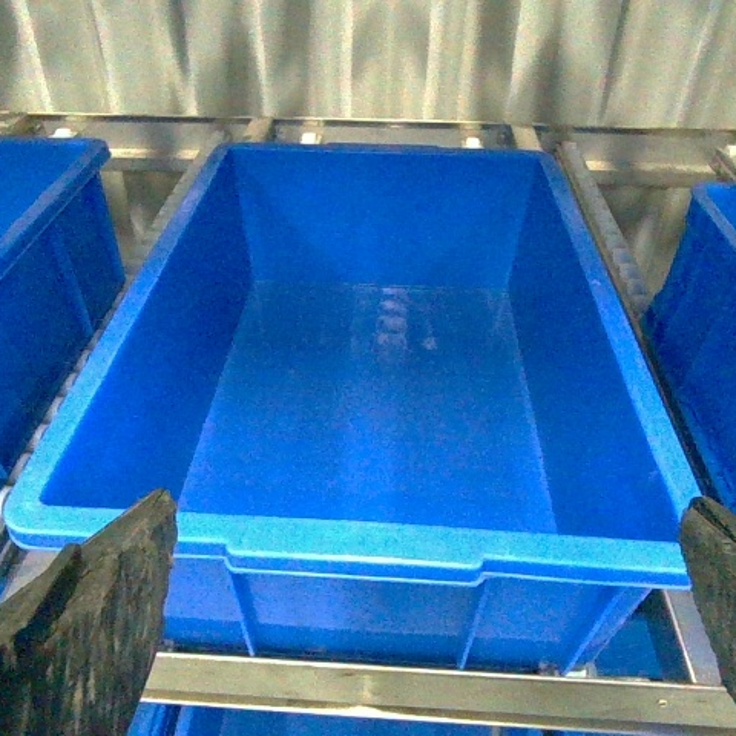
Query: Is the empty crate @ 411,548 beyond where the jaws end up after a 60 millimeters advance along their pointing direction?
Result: Yes
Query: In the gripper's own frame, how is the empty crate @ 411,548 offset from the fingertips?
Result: Right 13 millimeters / down 140 millimeters / forward 128 millimeters
